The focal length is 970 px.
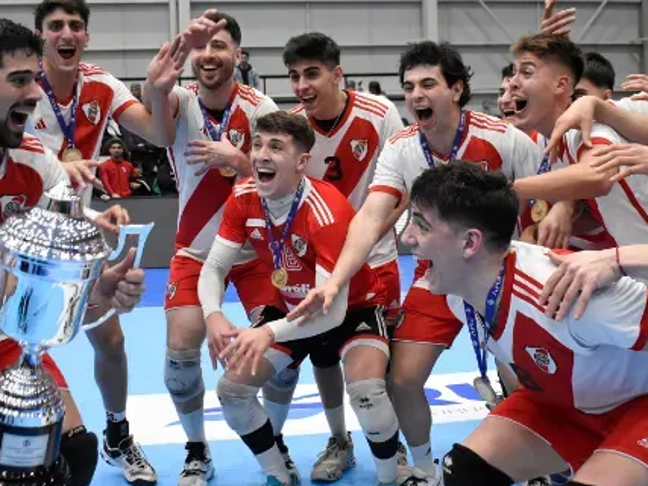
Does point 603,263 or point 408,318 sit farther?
point 408,318

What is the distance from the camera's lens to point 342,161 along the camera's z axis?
5.54 m

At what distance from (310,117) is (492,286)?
101 inches

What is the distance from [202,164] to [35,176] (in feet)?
4.97

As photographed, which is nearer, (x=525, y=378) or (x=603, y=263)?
(x=603, y=263)

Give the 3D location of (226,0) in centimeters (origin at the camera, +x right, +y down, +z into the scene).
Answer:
(-208, -519, 2090)

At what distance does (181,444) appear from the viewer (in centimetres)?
607

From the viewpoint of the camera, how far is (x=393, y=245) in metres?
5.47

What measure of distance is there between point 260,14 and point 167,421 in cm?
1583

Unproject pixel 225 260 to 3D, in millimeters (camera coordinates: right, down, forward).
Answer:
(-504, 89, 4972)

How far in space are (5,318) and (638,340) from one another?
73.9 inches

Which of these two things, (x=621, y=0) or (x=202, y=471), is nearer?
(x=202, y=471)

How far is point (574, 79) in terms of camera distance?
488 cm

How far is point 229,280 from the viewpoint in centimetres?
552

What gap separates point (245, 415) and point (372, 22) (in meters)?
17.9

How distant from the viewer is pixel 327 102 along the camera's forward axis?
5.47 meters

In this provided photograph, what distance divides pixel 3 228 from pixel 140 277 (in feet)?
2.00

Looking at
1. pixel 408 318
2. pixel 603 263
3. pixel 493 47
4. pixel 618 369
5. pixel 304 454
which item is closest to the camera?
pixel 603 263

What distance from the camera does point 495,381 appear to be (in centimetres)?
703

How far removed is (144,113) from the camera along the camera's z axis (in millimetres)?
5468

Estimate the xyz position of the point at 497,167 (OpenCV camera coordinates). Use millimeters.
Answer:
(880, -382, 4941)

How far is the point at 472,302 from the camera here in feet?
11.2

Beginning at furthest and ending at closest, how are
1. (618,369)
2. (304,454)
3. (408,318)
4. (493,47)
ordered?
(493,47) → (304,454) → (408,318) → (618,369)
